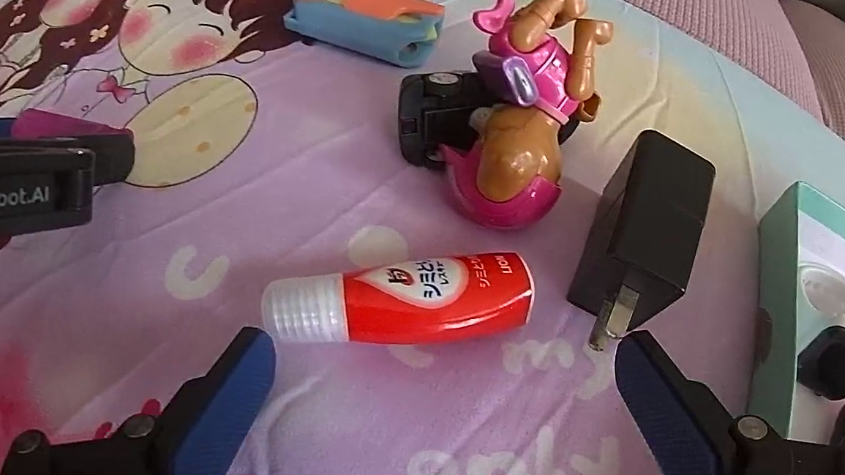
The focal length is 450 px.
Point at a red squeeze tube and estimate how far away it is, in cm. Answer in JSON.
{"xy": [447, 297], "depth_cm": 11.6}
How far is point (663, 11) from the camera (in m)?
0.309
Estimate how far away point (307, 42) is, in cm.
19.4
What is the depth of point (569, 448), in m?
0.112
